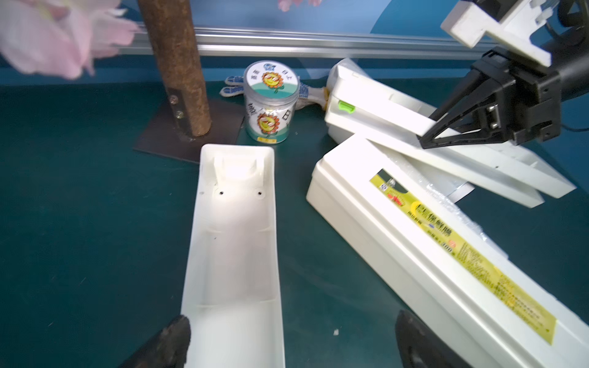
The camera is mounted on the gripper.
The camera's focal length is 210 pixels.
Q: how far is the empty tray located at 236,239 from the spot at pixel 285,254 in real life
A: 6.6 cm
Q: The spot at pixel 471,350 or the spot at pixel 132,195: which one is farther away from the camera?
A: The spot at pixel 132,195
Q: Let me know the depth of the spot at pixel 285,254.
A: 26.7 cm
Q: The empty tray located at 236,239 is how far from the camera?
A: 26.4 cm
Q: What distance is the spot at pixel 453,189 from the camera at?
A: 30.0 cm
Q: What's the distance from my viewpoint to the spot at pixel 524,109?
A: 19.4 cm
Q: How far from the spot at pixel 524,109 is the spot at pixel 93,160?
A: 50.3 cm
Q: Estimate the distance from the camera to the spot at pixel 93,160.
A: 28.5 cm
